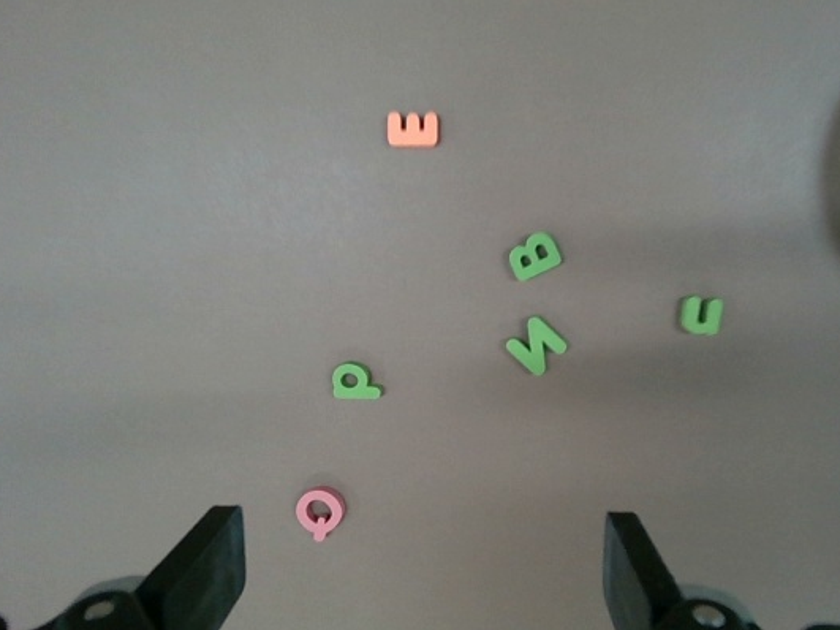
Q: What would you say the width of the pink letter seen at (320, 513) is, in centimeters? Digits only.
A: 3.3
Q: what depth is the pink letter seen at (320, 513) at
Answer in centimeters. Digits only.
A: 43.9
